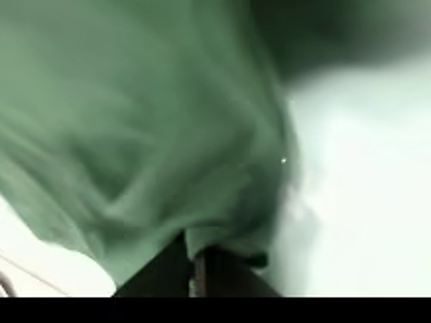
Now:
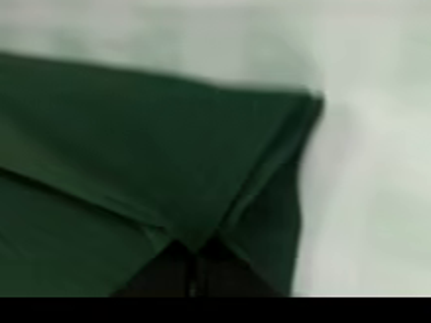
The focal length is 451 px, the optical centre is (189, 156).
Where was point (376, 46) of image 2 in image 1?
out of view
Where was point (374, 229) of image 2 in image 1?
out of view
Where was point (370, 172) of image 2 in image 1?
out of view
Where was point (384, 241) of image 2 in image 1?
out of view
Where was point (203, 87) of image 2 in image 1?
out of view
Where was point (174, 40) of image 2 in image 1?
out of view
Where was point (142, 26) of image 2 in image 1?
out of view
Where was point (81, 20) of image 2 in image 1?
out of view
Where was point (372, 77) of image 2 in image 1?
out of view
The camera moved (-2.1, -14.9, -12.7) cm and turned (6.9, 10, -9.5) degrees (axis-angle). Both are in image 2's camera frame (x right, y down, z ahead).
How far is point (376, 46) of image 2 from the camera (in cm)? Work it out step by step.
Match in image 1: out of view, so can't triangulate
Estimated depth ≈ 21.4 cm
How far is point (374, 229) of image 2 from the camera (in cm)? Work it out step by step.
Match in image 1: out of view, so can't triangulate
Estimated depth ≈ 23.9 cm
